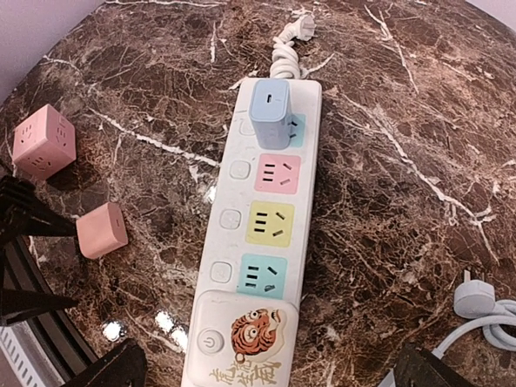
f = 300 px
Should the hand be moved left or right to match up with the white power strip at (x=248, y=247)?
left
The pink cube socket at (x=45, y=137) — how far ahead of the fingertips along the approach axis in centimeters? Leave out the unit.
19.8
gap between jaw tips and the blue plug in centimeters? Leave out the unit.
17.2
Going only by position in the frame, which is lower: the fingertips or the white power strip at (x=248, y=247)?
the fingertips
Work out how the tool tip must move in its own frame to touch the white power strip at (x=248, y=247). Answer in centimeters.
left: 1.7 / down: 3.4 / forward: 12.6
